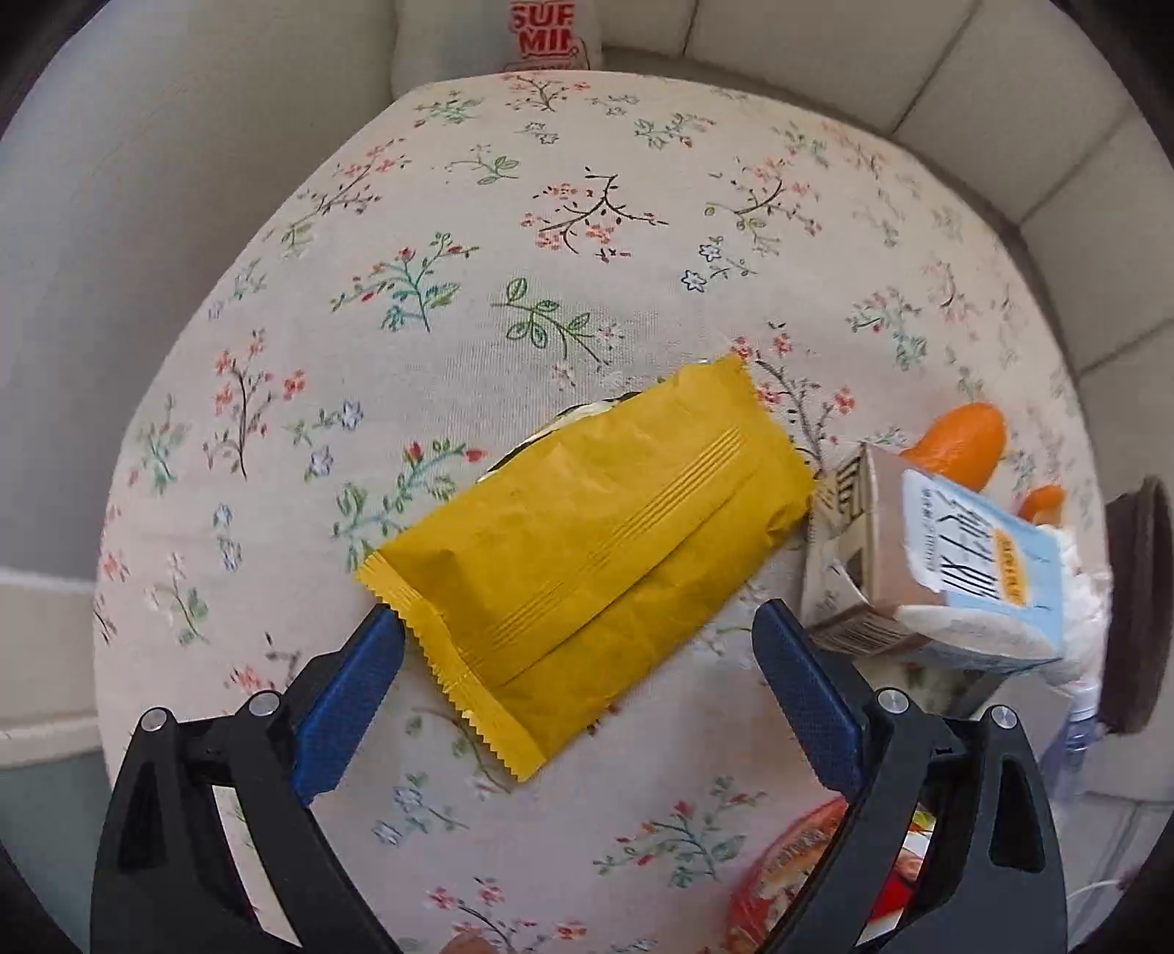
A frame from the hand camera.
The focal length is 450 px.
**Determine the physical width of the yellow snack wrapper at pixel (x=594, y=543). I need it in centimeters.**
roughly 7.1cm

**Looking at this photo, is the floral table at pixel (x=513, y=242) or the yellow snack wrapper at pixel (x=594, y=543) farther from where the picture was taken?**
My answer is the floral table.

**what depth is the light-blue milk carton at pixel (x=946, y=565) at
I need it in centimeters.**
Roughly 9.2cm from the viewpoint.

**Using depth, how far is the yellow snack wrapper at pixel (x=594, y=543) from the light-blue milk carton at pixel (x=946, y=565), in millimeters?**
They're about 99mm apart.

